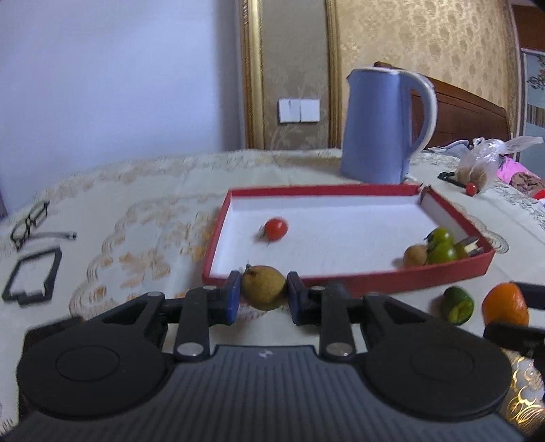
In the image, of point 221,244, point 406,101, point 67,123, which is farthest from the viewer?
point 67,123

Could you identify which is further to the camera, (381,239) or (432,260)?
(381,239)

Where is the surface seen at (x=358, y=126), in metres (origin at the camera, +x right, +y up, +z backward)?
(0.177, 0.172, -0.443)

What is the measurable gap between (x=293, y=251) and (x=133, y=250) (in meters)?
0.19

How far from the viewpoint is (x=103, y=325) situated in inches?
2.61

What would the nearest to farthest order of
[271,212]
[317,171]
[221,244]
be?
[221,244]
[271,212]
[317,171]

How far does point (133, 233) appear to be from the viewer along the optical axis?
12.44 inches

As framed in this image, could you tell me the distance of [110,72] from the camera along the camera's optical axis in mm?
711

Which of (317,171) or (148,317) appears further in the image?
(317,171)

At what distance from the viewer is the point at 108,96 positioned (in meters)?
0.75

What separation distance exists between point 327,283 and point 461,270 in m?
0.15

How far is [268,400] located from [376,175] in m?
0.47

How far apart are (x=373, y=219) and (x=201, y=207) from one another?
252 millimetres

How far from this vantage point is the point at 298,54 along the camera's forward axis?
32.30 inches

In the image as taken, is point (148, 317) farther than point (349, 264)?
No

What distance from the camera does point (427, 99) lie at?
349 mm

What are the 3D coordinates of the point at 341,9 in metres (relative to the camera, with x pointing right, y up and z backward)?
(0.332, 0.914, -0.805)

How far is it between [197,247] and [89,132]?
85.6 centimetres

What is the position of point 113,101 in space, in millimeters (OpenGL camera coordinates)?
(-575, 434, -763)

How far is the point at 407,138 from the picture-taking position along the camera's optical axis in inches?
16.48

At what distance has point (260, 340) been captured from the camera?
177mm

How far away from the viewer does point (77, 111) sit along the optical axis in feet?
2.37

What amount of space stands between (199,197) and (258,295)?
31.4cm
